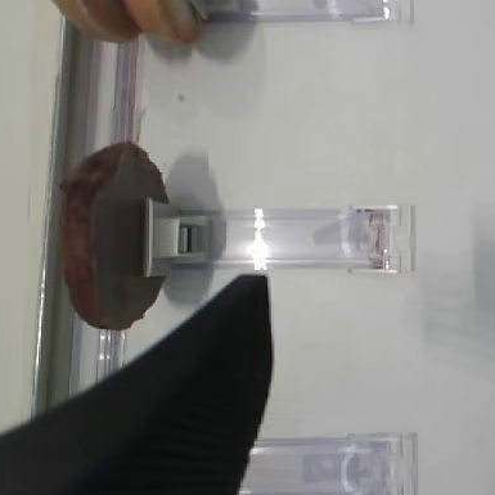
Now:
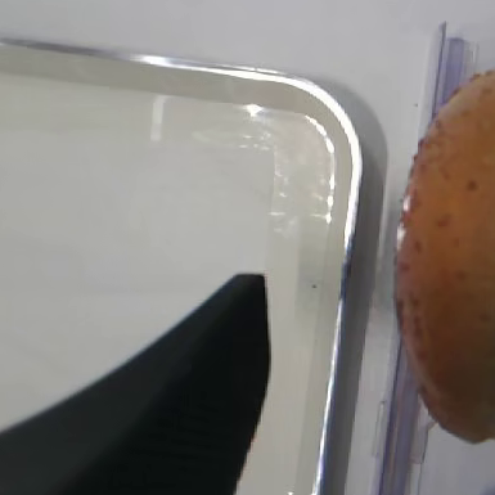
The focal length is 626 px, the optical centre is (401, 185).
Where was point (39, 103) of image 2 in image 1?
out of view
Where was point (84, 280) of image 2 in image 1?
out of view
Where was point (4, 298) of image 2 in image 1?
out of view
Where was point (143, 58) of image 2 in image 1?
out of view
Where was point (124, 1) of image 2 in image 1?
out of view
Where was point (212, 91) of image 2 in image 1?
out of view
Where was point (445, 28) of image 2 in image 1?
out of view
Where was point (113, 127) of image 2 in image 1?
out of view
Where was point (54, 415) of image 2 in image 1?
on the gripper
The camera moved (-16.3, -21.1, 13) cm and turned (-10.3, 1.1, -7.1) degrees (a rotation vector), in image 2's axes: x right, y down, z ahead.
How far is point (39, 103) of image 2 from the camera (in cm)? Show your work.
Same point in image 1: out of view, so can't triangulate
Depth by eye ≈ 22.2 cm
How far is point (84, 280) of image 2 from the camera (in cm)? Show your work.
Same point in image 1: out of view, so can't triangulate
Depth by eye ≈ 22.4 cm
